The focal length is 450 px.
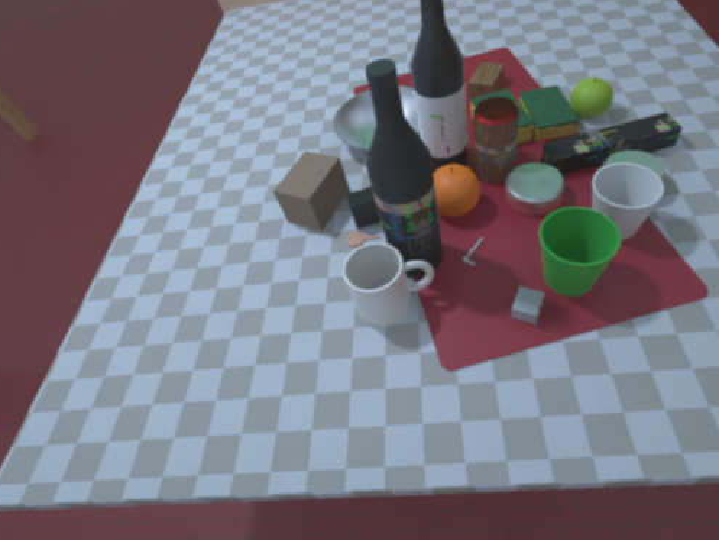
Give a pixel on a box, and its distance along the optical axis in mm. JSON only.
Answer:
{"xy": [313, 190], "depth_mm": 690}

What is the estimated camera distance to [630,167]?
1.895 ft

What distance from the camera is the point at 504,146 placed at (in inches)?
25.63

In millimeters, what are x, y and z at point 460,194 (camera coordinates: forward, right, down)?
(638, 147, -108)

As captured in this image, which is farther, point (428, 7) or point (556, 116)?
point (556, 116)

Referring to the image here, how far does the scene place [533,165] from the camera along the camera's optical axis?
67.1 centimetres

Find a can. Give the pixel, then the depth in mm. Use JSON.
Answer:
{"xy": [534, 188], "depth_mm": 644}

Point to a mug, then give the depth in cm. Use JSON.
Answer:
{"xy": [378, 272], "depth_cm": 63.4}

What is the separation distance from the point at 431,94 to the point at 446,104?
0.03 meters

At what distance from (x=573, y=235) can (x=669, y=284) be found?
0.13 m

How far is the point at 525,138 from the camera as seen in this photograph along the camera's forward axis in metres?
0.75

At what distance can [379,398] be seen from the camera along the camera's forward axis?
55.4 centimetres

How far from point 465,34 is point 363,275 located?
28.13 inches

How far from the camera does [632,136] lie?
2.161 feet

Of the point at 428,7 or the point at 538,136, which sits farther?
the point at 538,136

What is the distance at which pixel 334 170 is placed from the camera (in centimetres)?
72.2

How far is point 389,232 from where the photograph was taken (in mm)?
580

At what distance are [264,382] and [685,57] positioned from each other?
94.5 cm

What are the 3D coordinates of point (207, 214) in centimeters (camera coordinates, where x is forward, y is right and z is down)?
(82.2, -26.6, -9.8)
